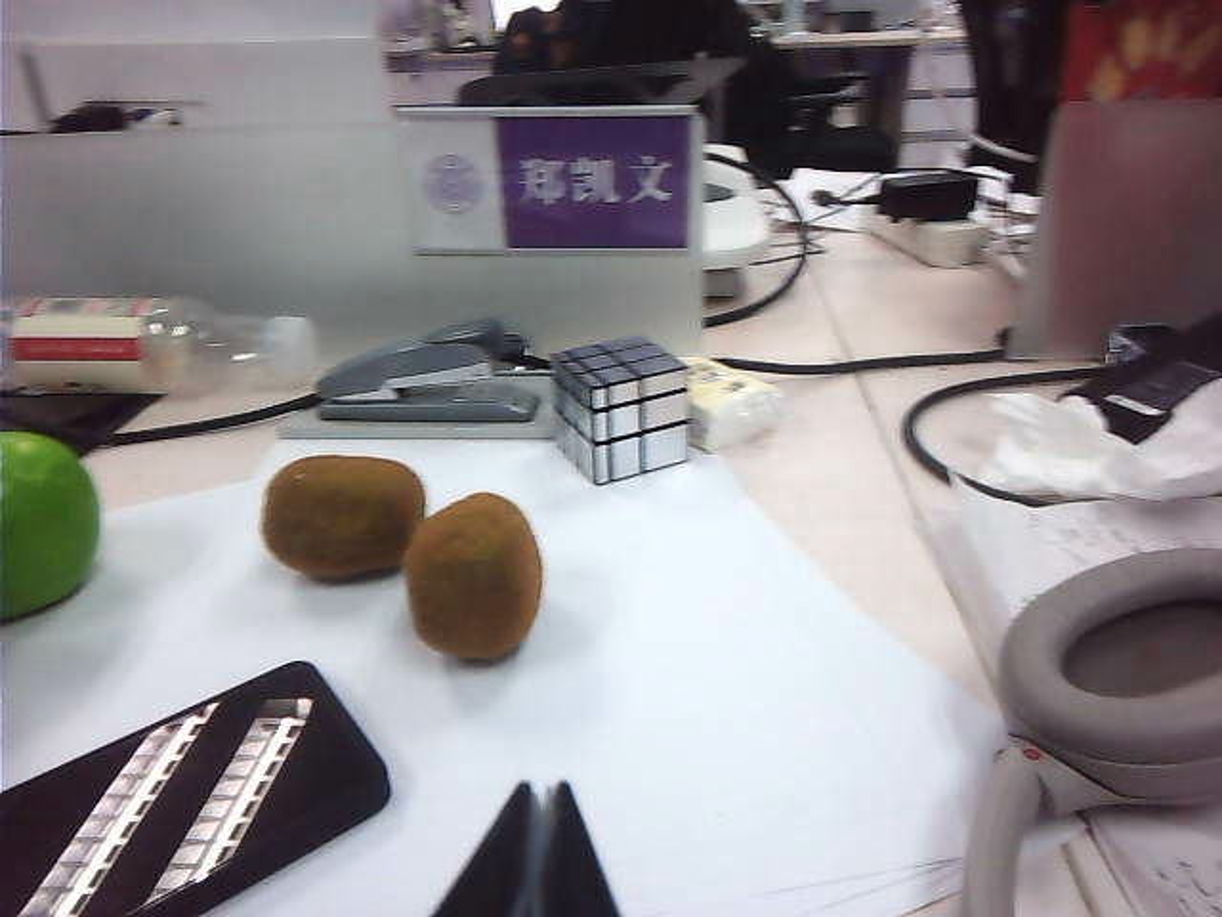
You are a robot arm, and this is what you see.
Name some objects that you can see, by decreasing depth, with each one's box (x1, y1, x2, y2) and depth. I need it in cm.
- black power adapter: [876, 172, 978, 222], 78.5 cm
- clear plastic bottle: [4, 298, 319, 394], 55.5 cm
- gray stapler: [317, 319, 538, 424], 52.2 cm
- white crumpled tissue: [978, 380, 1222, 501], 43.9 cm
- brown kiwi fruit: [262, 455, 426, 581], 37.0 cm
- green apple: [0, 432, 99, 621], 36.5 cm
- brown kiwi fruit: [403, 493, 542, 659], 31.7 cm
- gray headphones: [962, 548, 1222, 917], 27.0 cm

